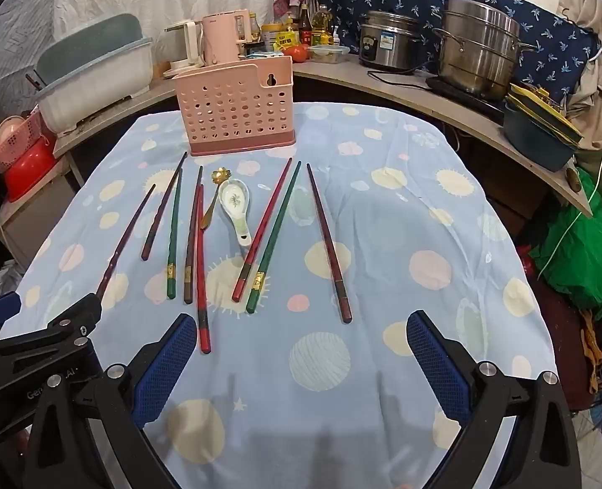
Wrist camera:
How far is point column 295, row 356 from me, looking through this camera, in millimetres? 191 millimetres.
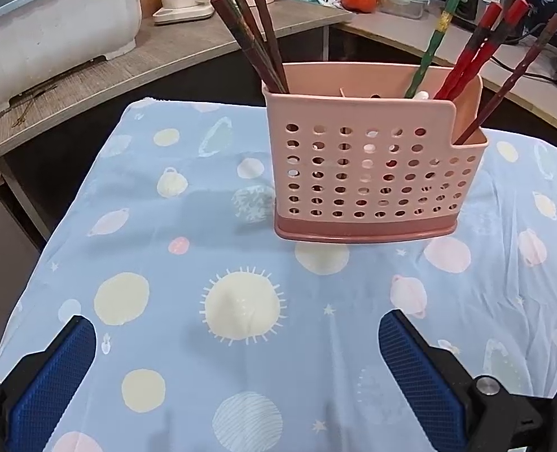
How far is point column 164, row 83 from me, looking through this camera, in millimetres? 549 millimetres.
